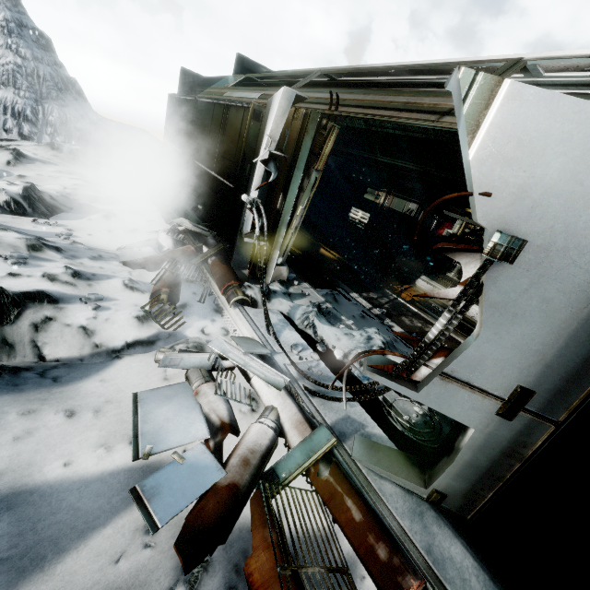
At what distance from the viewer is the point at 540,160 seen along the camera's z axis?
4.87 ft

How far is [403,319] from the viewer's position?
271 inches

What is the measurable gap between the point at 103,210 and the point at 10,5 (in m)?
11.2

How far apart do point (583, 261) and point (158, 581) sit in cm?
291

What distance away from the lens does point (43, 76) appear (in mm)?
10945

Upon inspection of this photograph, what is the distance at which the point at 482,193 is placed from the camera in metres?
1.60

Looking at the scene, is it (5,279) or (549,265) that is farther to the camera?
(5,279)

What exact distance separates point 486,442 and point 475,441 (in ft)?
0.22

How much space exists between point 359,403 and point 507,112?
2.70m

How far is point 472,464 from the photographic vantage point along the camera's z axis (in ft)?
7.02

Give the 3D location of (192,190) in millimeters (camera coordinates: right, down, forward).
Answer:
(-2771, -2821, 7953)

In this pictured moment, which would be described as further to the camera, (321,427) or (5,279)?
(5,279)

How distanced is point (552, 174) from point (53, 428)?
375 centimetres

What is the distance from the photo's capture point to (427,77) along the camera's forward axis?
4.18m

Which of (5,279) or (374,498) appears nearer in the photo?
(374,498)

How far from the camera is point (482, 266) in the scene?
163cm

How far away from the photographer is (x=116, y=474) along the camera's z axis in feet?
7.25

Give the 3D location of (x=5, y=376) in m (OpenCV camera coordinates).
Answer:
(-2.51, 0.71, 2.56)

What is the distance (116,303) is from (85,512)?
2353mm

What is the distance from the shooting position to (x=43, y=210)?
5754 millimetres

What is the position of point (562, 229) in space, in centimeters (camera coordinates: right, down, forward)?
(140, -35, 155)

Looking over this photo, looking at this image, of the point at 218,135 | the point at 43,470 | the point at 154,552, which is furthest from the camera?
the point at 218,135

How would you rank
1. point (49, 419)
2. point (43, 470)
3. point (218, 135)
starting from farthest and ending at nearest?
point (218, 135)
point (49, 419)
point (43, 470)
